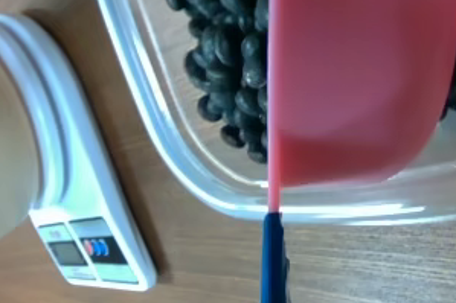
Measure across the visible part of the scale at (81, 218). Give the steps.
Actual size ≈ 21.4 cm
Edges: (0, 16), (110, 288)
Size in pixels = √((110 − 0)² + (288 − 16)²) = 293 px
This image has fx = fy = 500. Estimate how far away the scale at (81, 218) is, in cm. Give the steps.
Distance = focal length × actual size / size in pixels = 500 × 21.4 / 293 = 36.5 cm
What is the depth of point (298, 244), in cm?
24.7
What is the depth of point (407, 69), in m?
0.098
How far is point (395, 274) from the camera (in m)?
0.212
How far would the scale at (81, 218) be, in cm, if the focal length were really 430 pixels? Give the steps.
Distance = focal length × actual size / size in pixels = 430 × 21.4 / 293 = 31.4 cm
